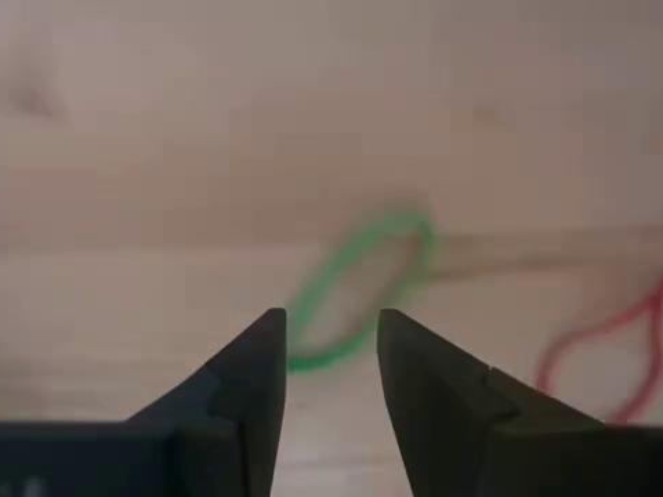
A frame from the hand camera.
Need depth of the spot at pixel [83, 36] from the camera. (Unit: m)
0.136 m
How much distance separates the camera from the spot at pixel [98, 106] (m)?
0.142 m
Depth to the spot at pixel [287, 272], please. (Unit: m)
0.165 m
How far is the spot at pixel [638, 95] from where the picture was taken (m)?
0.160 m
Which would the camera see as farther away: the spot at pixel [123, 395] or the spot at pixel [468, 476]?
the spot at pixel [123, 395]
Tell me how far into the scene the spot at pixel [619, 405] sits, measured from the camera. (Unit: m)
0.197 m
